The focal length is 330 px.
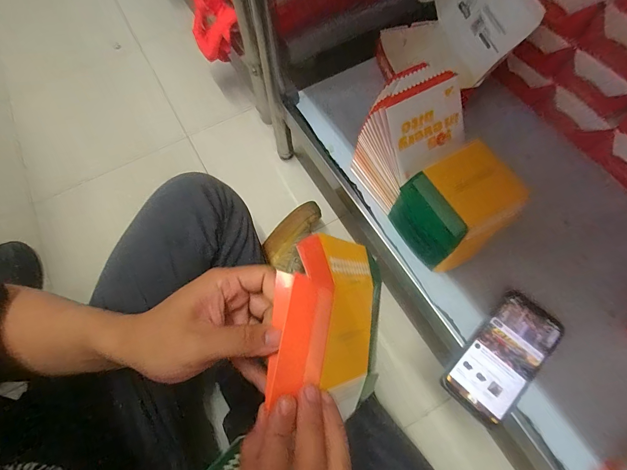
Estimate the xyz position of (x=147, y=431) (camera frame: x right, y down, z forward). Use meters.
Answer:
(-0.228, 0.270, 0.438)

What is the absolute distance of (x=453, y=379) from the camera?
1.391ft

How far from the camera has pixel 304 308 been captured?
0.249m

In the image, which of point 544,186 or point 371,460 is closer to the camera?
point 371,460

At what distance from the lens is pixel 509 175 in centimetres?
39.4

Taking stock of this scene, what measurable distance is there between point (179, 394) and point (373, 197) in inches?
16.48

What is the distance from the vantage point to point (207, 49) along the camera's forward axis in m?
0.744

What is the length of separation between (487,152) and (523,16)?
10.88 inches

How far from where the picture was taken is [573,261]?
49.4 cm

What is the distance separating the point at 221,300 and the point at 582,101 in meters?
0.640

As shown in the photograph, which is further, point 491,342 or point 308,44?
point 308,44

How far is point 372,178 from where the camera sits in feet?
1.695

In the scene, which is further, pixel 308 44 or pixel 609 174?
pixel 308 44

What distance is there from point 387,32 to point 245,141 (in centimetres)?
44.5

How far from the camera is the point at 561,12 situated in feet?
1.688

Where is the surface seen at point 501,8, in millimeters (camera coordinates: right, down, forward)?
(299, -362, 539)

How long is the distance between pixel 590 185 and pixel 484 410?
17.99 inches

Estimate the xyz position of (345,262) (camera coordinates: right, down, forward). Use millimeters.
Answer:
(29, 25, 306)

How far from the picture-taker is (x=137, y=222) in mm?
457

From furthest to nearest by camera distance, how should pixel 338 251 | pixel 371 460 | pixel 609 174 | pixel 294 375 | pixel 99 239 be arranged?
pixel 99 239 > pixel 609 174 > pixel 371 460 > pixel 338 251 > pixel 294 375

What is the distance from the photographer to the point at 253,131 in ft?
2.916

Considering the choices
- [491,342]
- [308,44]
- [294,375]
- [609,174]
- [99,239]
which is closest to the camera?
[294,375]

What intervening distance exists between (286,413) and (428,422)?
0.435 m
